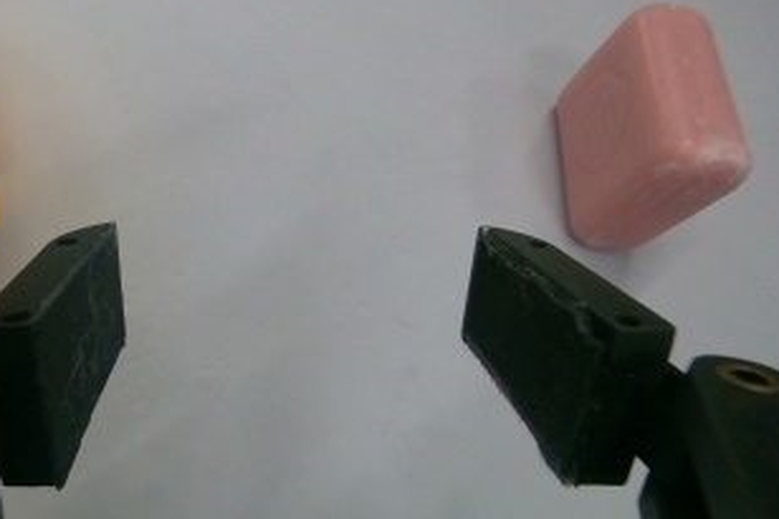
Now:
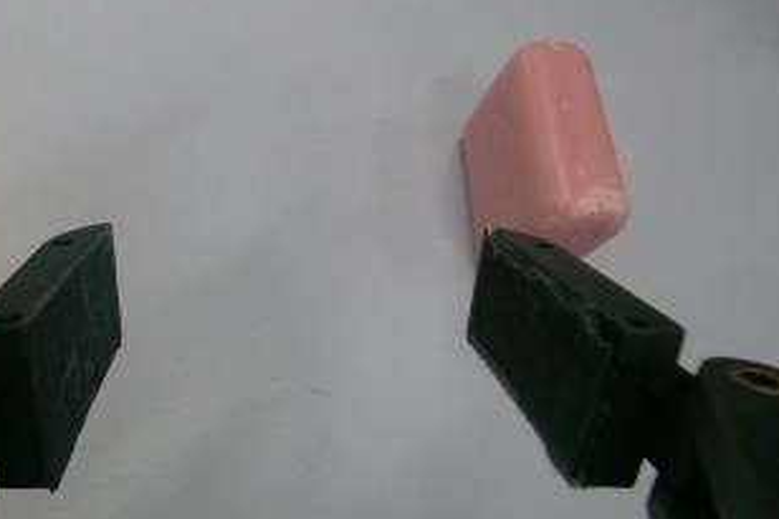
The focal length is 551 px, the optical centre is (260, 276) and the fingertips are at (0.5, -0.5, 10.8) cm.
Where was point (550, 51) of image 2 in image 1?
[670, 14]
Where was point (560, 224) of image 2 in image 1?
[678, 170]
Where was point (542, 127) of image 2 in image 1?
[661, 81]
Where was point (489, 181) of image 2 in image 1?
[591, 139]
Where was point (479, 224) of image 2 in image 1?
[573, 184]
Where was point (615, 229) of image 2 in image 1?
[736, 182]
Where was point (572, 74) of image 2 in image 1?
[693, 35]
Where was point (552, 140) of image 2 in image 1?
[672, 93]
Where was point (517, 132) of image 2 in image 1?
[632, 87]
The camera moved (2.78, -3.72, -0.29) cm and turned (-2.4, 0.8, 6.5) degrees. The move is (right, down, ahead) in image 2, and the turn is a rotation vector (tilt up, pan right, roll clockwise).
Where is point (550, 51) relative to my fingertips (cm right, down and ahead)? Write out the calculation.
Same point in image 1: (670, 14)
Lens distortion: small
With the camera's turn undone = (670, 14) rotated by (2.4, -0.8, -6.5) degrees = (633, -57)
Parallax in y = -57 − 51 = -108 px
Pixels from centre = -57 − 276 = -333 px
Depth = (focal length × move down − pixels from centre × move ahead) / parallax = (551 × (-3.72) − (-333) × (-0.29)) / (-108) = (-2049.72 − 96.57) / (-108) = -2146.29 / (-108) = 19.9 cm
Right of the camera = (x − centre x) × depth / focal length = (550 − 260) × 19.9 / 551 = 10.5 cm
Down from the camera = (y − centre y) × depth / focal length = (51 − 276) × 19.9 / 551 = -8.1 cm
Offset = (right, down, depth) − fingertips = (10.5, -8.1, 19.9) − (0.5, -0.5, 10.8) = (10.0, -7.6, 9.1) cm
Would closing now pinch that exact spot? no
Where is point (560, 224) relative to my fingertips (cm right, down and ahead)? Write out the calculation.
Same point in image 1: (678, 170)
Lens distortion: small
With the camera's turn undone = (678, 170) rotated by (2.4, -0.8, -6.5) degrees = (654, 101)
Parallax in y = 101 − 224 = -123 px
Pixels from centre = 101 − 276 = -175 px
Depth = (focal length × move down − pixels from centre × move ahead) / parallax = (551 × (-3.72) − (-175) × (-0.29)) / (-123) = (-2049.72 − 50.75) / (-123) = -2100.47 / (-123) = 17.1 cm
Right of the camera = (x − centre x) × depth / focal length = (560 − 260) × 17.1 / 551 = 9.3 cm
Down from the camera = (y − centre y) × depth / focal length = (224 − 276) × 17.1 / 551 = -1.6 cm
Offset = (right, down, depth) − fingertips = (9.3, -1.6, 17.1) − (0.5, -0.5, 10.8) = (8.8, -1.1, 6.3) cm
Would closing now pinch that exact spot? no
